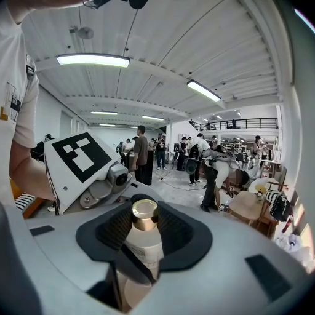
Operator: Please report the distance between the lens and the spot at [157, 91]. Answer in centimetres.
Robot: 256.4 centimetres
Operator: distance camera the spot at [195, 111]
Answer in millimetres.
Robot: 3961 millimetres
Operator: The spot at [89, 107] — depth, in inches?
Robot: 129.7 inches
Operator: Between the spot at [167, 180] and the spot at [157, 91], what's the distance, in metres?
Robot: 2.969 metres
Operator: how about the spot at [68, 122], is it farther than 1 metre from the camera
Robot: yep
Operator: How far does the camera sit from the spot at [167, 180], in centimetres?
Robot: 320.0 centimetres
